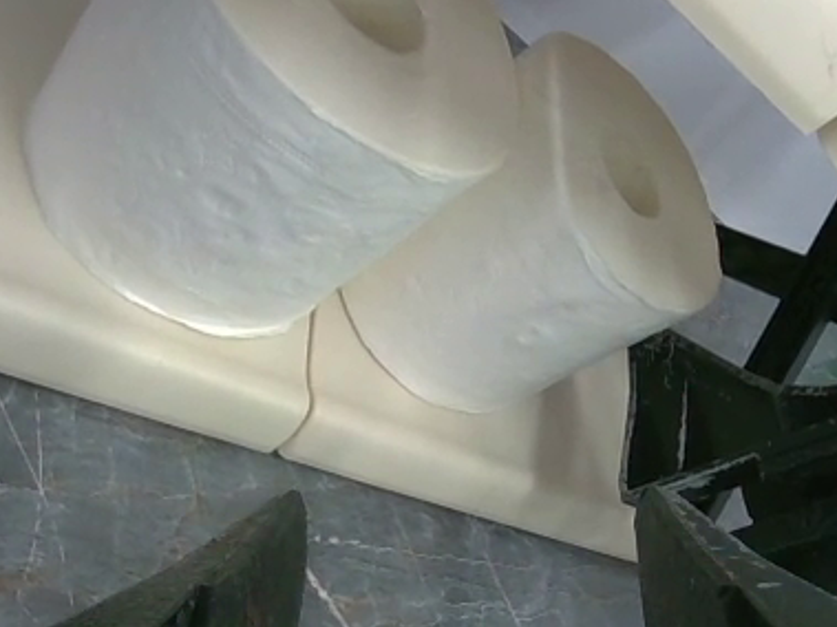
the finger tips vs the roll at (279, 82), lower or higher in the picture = lower
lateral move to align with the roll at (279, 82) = 4.4 cm to the left
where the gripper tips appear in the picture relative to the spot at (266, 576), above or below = above
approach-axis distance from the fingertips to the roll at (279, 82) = 10.0 cm
